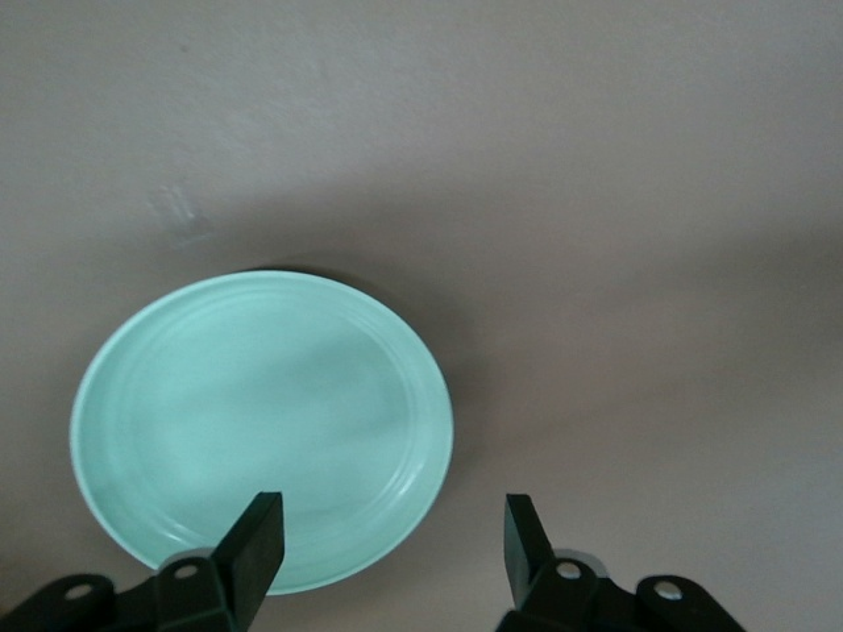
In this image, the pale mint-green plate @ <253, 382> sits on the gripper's left.
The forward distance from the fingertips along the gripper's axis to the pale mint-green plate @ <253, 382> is 12.4 centimetres.
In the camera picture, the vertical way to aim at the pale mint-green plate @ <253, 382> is up.
